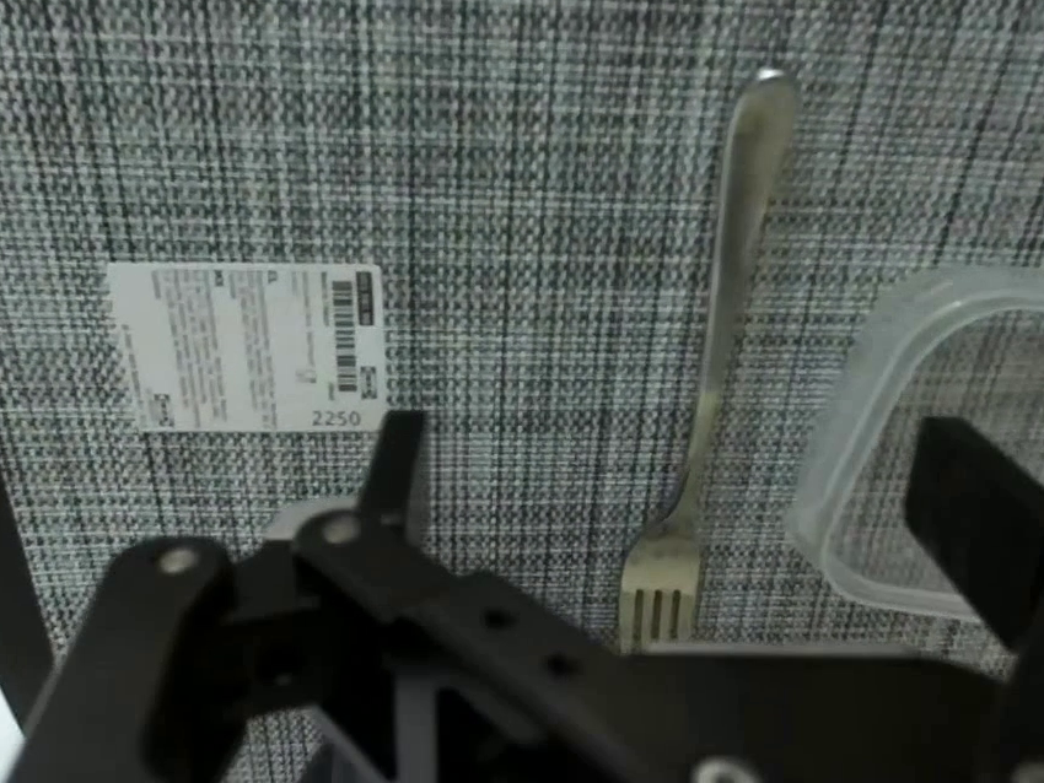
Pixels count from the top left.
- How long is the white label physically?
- about 6.2 cm
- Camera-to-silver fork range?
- about 20.4 cm
